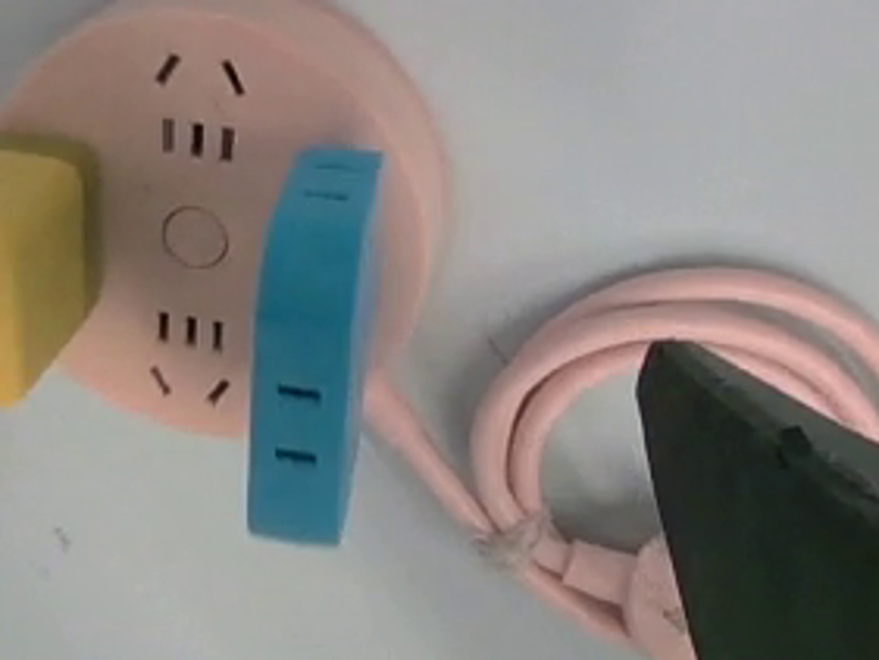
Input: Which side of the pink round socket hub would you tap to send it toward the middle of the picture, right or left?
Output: left
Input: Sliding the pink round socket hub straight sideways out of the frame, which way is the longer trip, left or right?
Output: right
